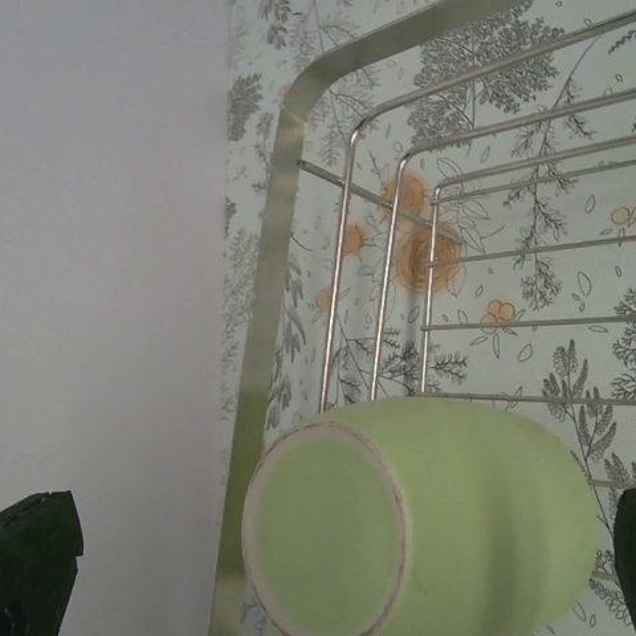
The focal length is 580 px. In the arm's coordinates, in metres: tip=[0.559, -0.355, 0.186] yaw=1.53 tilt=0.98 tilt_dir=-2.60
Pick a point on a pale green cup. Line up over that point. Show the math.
Pale green cup: pixel (422, 526)
Where the gripper would land: (625, 516)
Offset right in the picture: about -0.011 m
Offset up in the picture: about -0.001 m
Picture right, in the arm's axes = (cos(yaw), sin(yaw)) = (cos(1.53), sin(1.53)) = (0.041, 0.999)
Picture up, in the arm's axes = (-sin(yaw), cos(yaw)) = (-0.999, 0.041)
Move = offset right * picture right + offset up * picture up = -0.011 * (0.041, 0.999) + (-0.001) * (-0.999, 0.041) = (0.001, -0.011) m
Target = tip + move = (0.559, -0.355) + (0.001, -0.011) = (0.560, -0.366) m
Length of the move = sqrt(0.001^2 + (-0.011)^2) = 0.011 m
Lined up already (within 0.02 m)? 0.011 < 0.02, so yes
